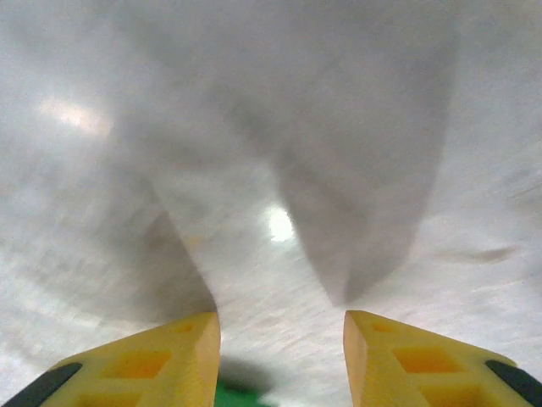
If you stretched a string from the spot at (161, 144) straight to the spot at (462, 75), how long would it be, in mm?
~59 mm
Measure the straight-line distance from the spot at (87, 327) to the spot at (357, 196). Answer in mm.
~80 mm
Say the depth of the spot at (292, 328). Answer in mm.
~101 mm
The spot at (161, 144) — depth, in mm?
~63 mm
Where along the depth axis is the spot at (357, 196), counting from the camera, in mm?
~76 mm
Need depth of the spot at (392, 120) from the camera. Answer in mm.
~66 mm
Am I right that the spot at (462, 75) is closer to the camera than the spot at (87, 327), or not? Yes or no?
yes
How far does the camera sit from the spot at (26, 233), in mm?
~71 mm
